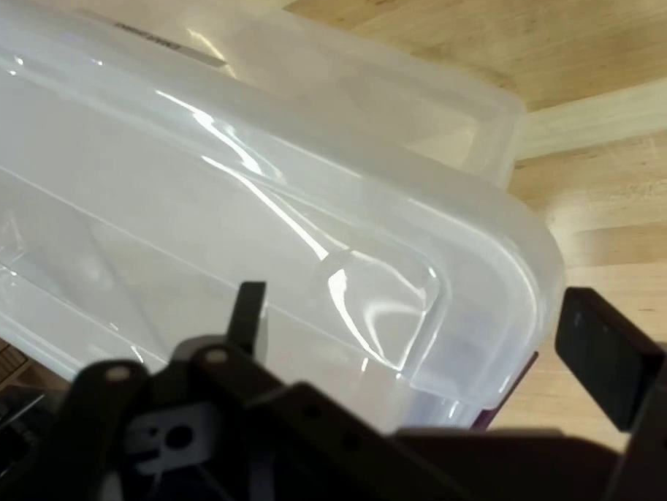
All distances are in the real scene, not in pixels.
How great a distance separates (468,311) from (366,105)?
19.2cm

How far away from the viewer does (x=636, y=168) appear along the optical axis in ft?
0.954

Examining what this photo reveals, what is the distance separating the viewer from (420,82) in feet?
1.042

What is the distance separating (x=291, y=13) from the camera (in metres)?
0.327

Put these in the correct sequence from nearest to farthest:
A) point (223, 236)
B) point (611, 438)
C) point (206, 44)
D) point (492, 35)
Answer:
point (223, 236)
point (492, 35)
point (206, 44)
point (611, 438)

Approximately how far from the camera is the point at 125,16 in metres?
0.382

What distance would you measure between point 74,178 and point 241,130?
110mm

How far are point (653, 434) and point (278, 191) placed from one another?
14.0 centimetres

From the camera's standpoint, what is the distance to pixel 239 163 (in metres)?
0.198

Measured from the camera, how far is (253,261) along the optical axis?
225 millimetres

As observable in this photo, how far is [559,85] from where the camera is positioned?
0.937 ft

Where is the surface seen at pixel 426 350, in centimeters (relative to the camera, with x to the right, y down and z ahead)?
(3.6, 3.9, 20.8)

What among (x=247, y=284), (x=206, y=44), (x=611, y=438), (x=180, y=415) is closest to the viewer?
(x=180, y=415)

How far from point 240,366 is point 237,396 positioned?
1.2cm

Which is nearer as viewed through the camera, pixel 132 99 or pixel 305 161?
pixel 305 161

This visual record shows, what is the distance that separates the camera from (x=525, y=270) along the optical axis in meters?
0.170

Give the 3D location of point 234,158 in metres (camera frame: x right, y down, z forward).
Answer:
(-0.037, -0.034, 0.197)

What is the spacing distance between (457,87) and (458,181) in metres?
0.153

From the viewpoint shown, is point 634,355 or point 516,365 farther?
point 516,365

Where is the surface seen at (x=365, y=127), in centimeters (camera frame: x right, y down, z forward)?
(2.1, -8.0, 35.1)

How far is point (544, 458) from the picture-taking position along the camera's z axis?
0.090 meters

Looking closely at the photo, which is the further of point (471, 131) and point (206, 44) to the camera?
point (206, 44)

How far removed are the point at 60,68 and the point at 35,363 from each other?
0.764m
